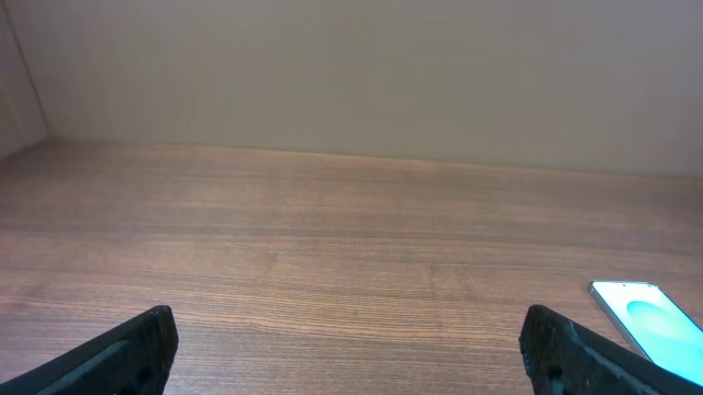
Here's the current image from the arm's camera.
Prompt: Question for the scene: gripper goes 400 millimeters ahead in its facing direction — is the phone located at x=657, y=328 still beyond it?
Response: no

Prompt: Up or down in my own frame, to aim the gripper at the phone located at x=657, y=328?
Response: down

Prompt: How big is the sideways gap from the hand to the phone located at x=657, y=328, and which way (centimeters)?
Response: 27.3 centimeters to the right

